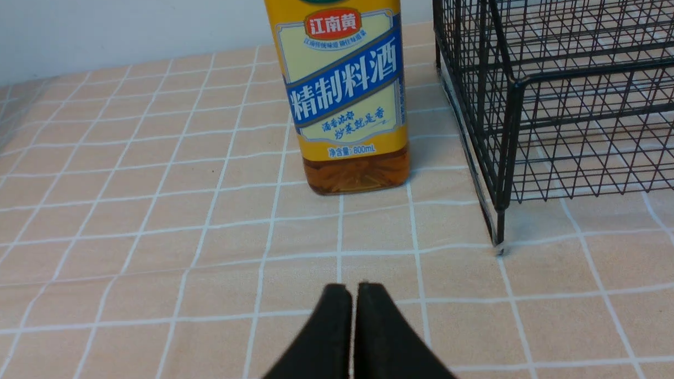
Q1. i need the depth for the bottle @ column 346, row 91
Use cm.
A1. 30.4

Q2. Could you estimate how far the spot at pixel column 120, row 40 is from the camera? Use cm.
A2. 57.2

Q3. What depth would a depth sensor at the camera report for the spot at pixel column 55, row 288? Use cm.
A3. 32.0

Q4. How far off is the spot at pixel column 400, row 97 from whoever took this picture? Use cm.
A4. 31.2

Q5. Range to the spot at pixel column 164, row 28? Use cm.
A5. 56.4

